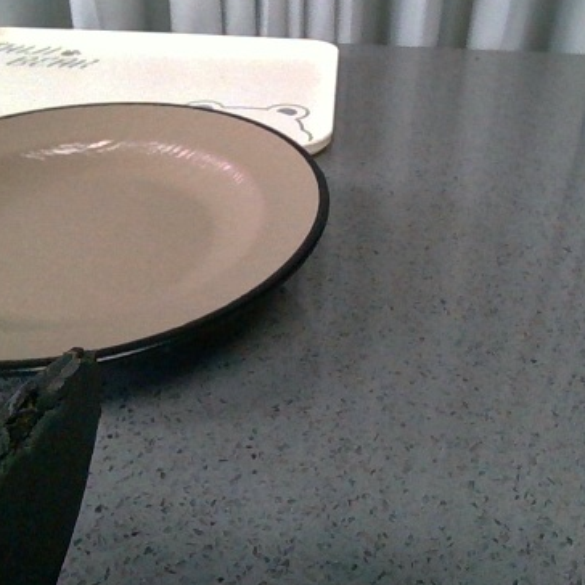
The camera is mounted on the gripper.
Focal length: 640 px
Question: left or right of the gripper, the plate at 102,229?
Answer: Left, as far as I can tell.

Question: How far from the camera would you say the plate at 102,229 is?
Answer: I'd estimate 320mm.

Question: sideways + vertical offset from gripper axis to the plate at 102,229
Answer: It's 104mm left and 93mm down.

